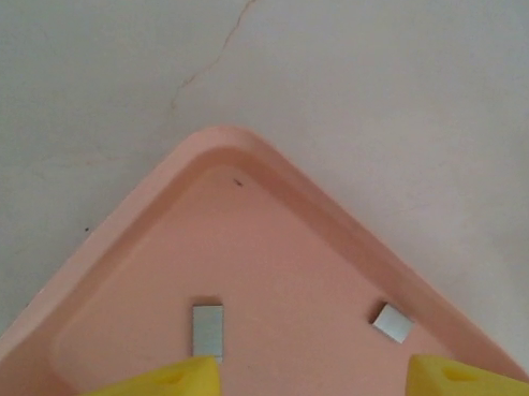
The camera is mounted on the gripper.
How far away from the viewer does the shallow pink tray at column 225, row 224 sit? 0.19 m
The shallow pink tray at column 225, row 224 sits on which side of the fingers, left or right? left
